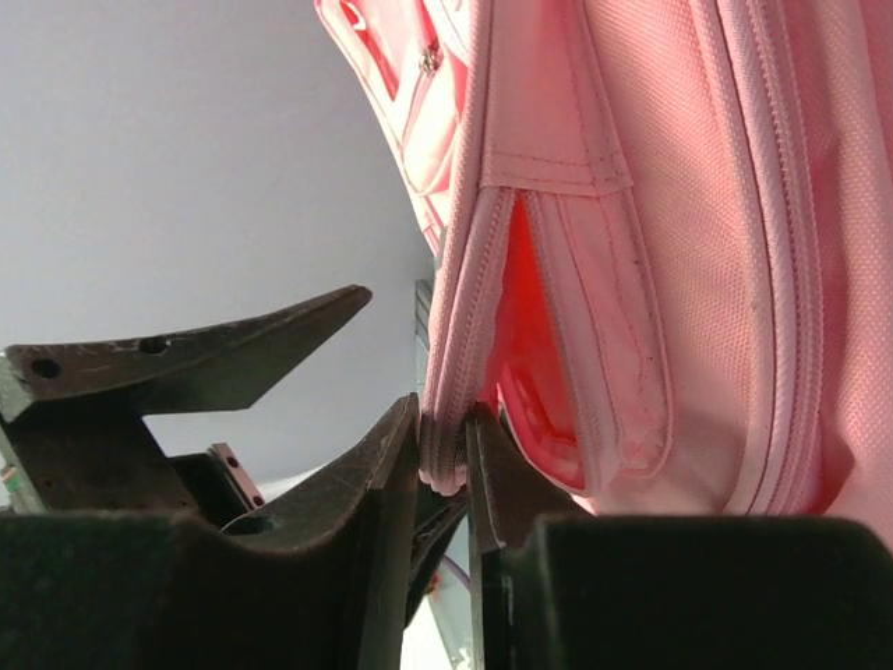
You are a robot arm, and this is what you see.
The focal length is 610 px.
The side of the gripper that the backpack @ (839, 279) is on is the right.
